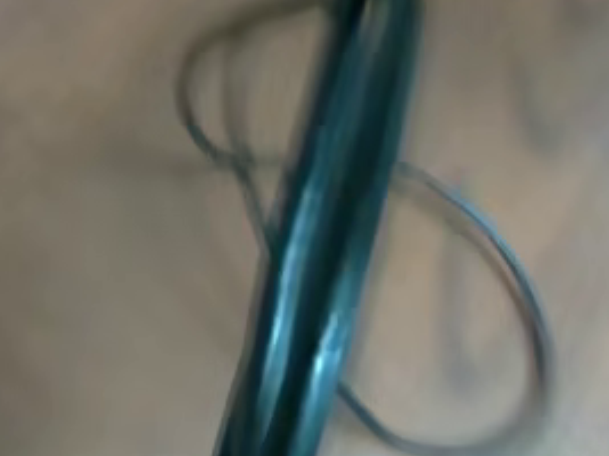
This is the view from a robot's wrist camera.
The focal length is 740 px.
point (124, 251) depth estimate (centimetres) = 34.0
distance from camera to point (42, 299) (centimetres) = 32.3
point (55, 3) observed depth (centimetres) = 38.4
